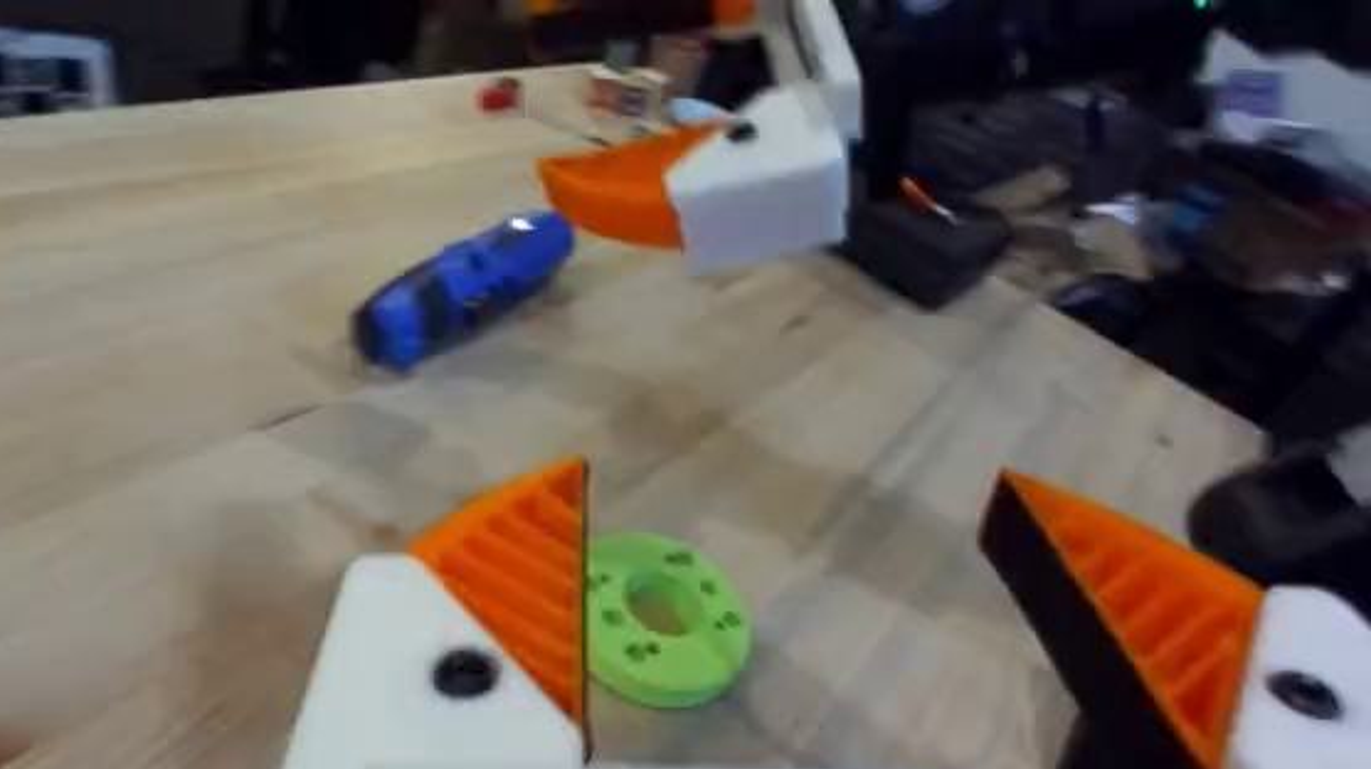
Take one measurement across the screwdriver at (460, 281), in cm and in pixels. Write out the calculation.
True span ≈ 4.8 cm
Opposite edges: (442, 251), (486, 322)
Apparent span = √((486 − 442)² + (322 − 251)²) = 84 px
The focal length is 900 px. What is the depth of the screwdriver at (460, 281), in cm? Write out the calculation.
Depth = focal length × true span / apparent span = 900 × 4.8 / 84 = 51.4 cm
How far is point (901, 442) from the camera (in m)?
0.610
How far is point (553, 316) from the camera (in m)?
0.591
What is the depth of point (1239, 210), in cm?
170.8
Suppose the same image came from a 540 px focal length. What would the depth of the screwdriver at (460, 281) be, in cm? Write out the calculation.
Depth = focal length × true span / apparent span = 540 × 4.8 / 84 = 30.9 cm
